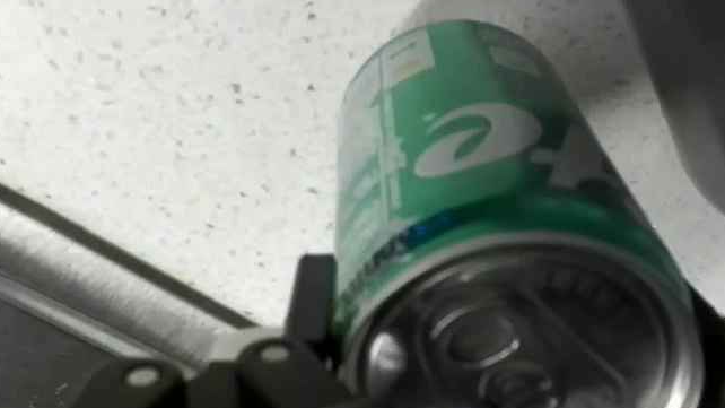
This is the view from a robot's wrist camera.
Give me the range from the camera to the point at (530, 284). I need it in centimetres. 12.5cm
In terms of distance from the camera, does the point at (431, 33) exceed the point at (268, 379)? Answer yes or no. yes
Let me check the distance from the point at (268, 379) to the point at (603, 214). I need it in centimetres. 5.5cm
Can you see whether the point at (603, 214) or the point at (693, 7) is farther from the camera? the point at (693, 7)
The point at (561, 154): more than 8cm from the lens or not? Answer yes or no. yes
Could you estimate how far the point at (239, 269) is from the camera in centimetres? 27.7cm
